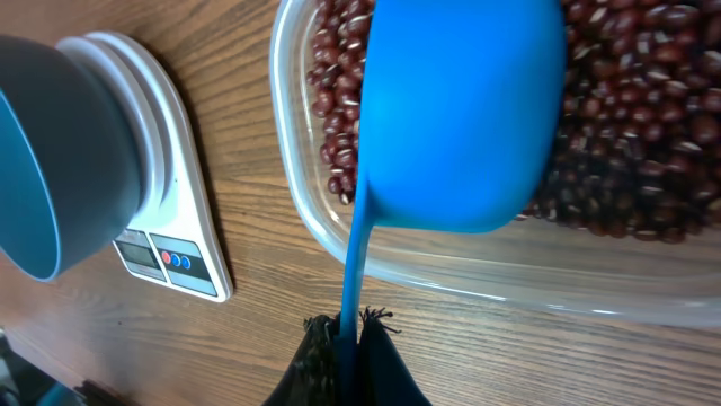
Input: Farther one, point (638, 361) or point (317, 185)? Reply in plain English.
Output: Point (638, 361) is the more distant one.
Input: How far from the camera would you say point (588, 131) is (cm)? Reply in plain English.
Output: Its depth is about 12.7 cm.
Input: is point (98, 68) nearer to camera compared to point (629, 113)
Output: No
